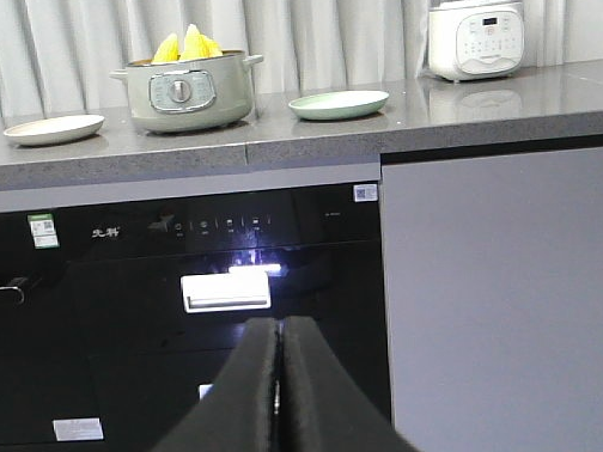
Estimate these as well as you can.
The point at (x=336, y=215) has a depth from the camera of 105.7 cm.
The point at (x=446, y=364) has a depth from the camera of 115.8 cm.
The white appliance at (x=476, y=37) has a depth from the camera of 134.1 cm.
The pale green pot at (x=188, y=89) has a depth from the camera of 106.4 cm.
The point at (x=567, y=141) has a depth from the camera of 99.9 cm.
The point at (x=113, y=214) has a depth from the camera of 106.3 cm.
